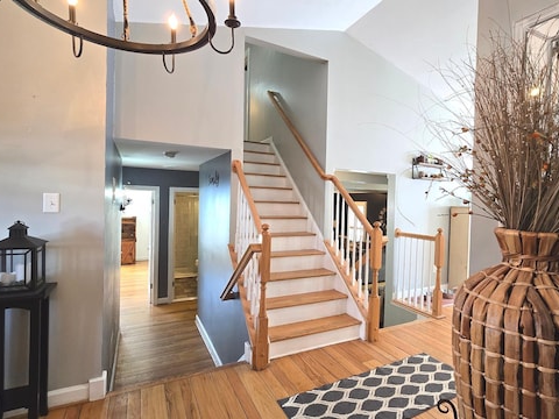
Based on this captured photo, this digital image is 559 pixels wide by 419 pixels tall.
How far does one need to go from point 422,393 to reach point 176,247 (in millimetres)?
5294

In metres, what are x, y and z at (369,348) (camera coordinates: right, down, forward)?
(0.83, 1.27, 2.67)

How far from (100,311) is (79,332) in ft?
0.56

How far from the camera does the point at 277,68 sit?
188 inches

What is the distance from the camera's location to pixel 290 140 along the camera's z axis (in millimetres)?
4370

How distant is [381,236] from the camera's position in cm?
276

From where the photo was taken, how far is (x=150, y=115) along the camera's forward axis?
296 cm

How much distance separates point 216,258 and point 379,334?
2105 mm

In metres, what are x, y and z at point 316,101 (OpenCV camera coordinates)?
(0.49, -1.38, 3.81)

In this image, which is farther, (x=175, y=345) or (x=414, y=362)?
(x=175, y=345)

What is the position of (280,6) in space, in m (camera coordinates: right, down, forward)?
(0.02, -2.01, 2.97)

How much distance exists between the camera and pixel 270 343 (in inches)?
99.8

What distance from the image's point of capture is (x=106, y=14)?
7.07 feet

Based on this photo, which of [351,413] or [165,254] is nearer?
[351,413]

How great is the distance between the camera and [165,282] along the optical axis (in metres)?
5.83

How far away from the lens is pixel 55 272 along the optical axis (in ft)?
6.78

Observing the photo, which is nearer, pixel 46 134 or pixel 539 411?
pixel 539 411

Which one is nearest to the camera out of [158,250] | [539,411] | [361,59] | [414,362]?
[539,411]

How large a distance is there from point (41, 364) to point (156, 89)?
237cm

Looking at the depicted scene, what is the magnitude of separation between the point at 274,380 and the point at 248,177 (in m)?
2.53

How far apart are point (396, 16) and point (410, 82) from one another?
1.13m

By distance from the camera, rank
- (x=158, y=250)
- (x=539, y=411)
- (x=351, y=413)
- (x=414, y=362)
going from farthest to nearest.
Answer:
1. (x=158, y=250)
2. (x=414, y=362)
3. (x=351, y=413)
4. (x=539, y=411)

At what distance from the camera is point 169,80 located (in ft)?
9.90
